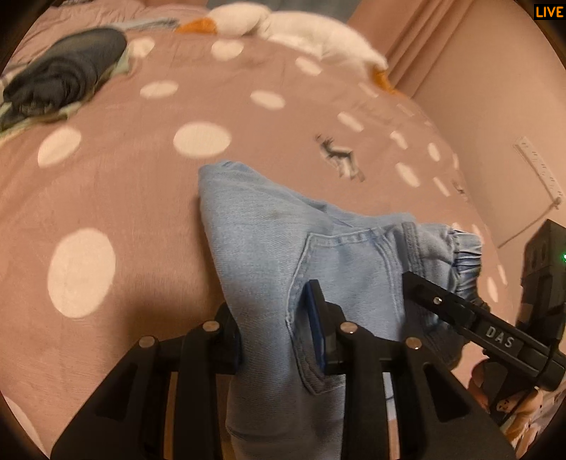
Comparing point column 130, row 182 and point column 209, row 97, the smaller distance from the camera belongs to point column 130, row 182.
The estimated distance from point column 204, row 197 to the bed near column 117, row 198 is 98 mm.
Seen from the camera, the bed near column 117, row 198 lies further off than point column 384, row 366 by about 80 mm.
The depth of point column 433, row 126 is 680 mm.
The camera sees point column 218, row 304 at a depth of 135 mm.
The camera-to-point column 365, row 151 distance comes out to 367 mm.
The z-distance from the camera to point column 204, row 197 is 122 mm.
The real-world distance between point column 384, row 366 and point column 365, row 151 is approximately 382 mm.
